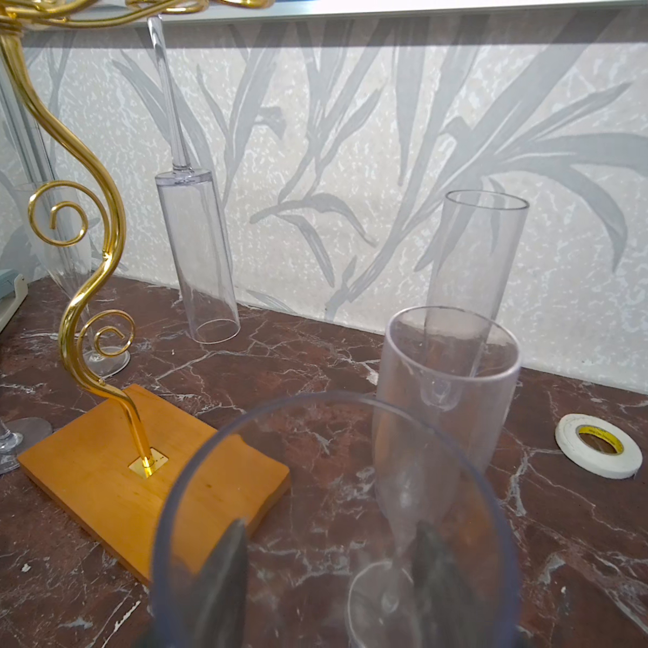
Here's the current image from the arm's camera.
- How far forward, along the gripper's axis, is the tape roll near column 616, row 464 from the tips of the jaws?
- ~19.9 centimeters
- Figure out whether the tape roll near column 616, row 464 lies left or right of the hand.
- right
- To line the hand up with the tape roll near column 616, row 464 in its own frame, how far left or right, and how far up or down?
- right: 27.9 centimeters and down: 18.1 centimeters
